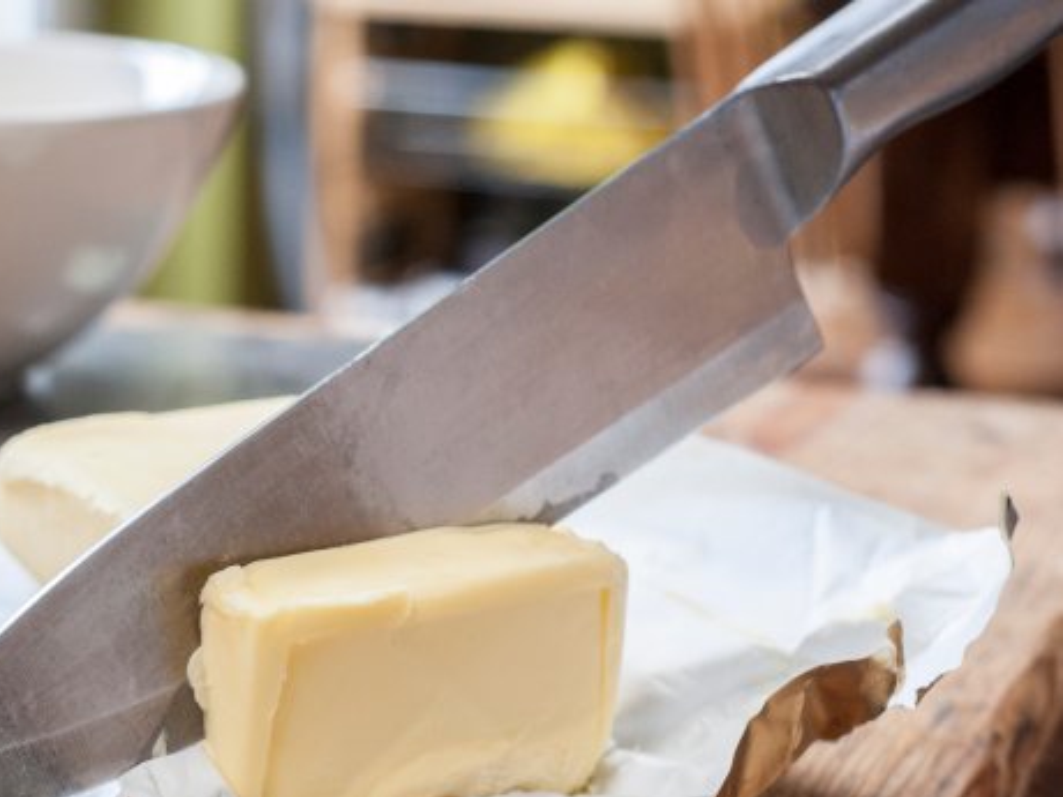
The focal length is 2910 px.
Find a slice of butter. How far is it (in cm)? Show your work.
Location: (412, 673)
Edges: (204, 705), (620, 631)
Span in the image = sqrt((620 - 204)^2 + (705 - 631)^2) = 423 px
Real span ≈ 6.8 cm
Distance from the camera = focal length * real span / span in the image = 2910 * 6.8 / 423 = 46.8 cm
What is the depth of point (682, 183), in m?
0.492
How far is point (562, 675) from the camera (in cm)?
47.7
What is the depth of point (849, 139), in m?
0.493
